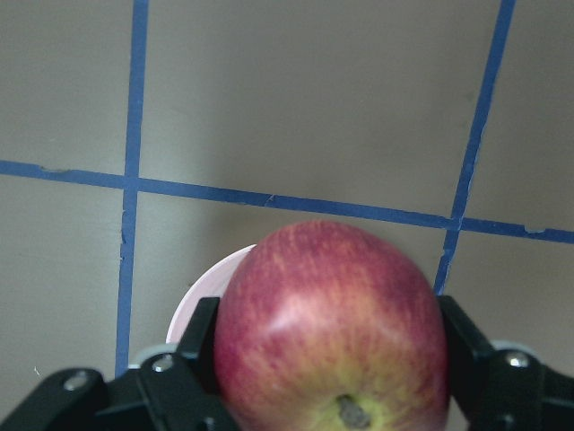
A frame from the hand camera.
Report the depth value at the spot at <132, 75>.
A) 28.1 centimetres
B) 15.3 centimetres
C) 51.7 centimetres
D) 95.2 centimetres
A
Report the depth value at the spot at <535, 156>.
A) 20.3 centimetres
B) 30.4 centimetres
B
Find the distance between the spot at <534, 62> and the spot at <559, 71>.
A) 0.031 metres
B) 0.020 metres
B
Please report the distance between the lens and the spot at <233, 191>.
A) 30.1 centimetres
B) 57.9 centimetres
A
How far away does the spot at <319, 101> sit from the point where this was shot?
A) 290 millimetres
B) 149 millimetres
A
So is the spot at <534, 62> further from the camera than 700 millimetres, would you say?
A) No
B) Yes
A
